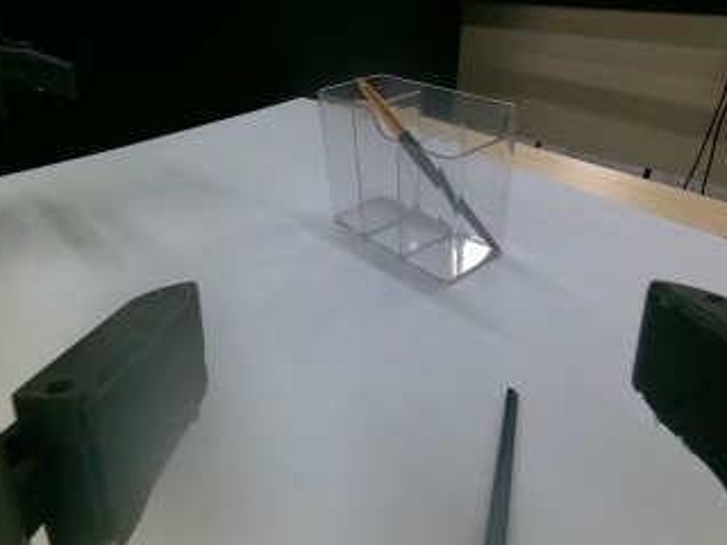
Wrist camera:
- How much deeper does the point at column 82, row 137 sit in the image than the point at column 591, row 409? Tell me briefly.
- Roughly 693 mm.
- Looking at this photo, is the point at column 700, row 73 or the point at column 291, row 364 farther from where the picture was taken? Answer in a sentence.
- The point at column 700, row 73 is the farther one.
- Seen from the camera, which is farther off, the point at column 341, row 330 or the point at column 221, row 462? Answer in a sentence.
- That would be the point at column 341, row 330.
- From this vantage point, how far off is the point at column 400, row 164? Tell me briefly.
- Approximately 295 mm.
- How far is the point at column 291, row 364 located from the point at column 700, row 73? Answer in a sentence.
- That's roughly 1353 mm.
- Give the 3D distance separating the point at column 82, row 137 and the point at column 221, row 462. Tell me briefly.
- 899 mm or so.
